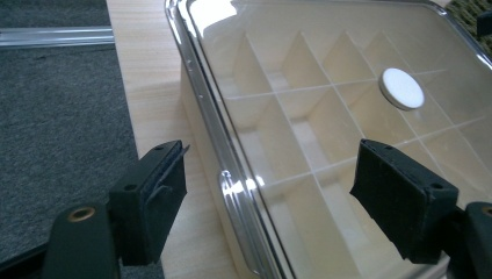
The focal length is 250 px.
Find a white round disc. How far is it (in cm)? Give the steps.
Location: (402, 88)
Endpoints: (383, 71), (418, 107)
Apparent span = sqrt((418 - 383)^2 + (107 - 71)^2) = 50 px
Real span ≈ 3.5 cm
Depth = focal length * real span / apparent span = 250 * 3.5 / 50 = 17.5 cm
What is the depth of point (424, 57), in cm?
28.8
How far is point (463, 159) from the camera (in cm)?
22.6
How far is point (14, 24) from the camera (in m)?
0.898
